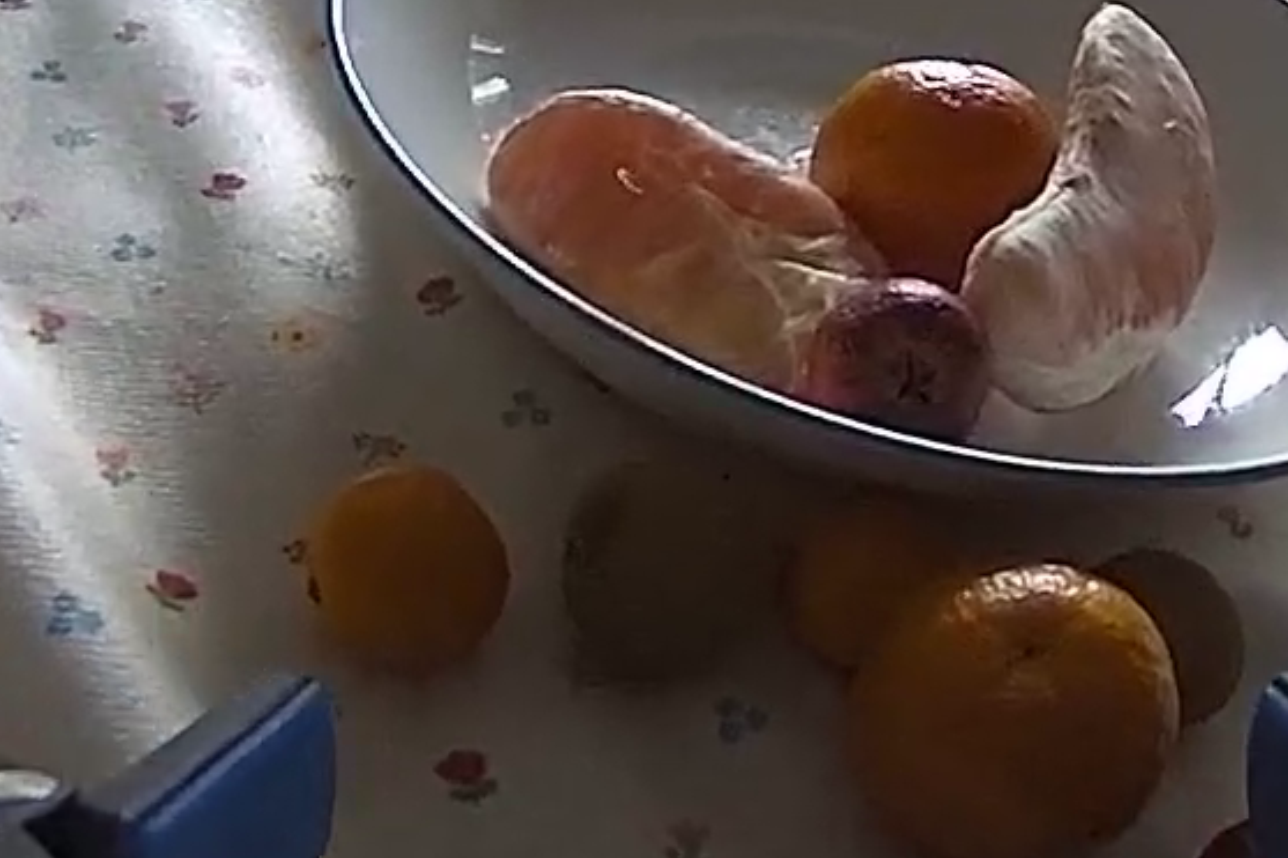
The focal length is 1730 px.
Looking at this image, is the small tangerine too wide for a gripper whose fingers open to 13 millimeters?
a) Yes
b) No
a
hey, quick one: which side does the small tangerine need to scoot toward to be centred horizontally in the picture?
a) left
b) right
b
